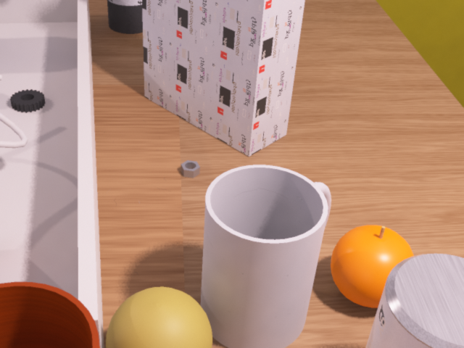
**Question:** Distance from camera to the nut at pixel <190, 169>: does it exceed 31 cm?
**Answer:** yes

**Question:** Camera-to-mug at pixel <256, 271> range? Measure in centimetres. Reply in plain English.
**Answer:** The camera sees the mug at pixel <256, 271> at a depth of 37.2 cm.

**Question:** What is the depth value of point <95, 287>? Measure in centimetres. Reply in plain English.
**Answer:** Measured from the camera, point <95, 287> is 36.0 cm away.

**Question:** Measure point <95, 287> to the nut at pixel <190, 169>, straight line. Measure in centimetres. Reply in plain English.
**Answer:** The real-world distance between point <95, 287> and the nut at pixel <190, 169> is approximately 22.8 cm.

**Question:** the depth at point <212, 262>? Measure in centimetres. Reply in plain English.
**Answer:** Along the camera's viewing axis, point <212, 262> is 39.2 cm out.

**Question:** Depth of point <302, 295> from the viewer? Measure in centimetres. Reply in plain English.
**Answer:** Point <302, 295> lies at roughly 40.2 cm from the camera.

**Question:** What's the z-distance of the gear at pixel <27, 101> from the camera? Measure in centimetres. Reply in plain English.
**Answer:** From where the picture was taken, the gear at pixel <27, 101> is about 64.6 cm away.

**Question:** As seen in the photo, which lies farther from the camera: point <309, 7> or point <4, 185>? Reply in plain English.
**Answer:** Between point <309, 7> and point <4, 185>, the object deeper in the scene is point <309, 7>.

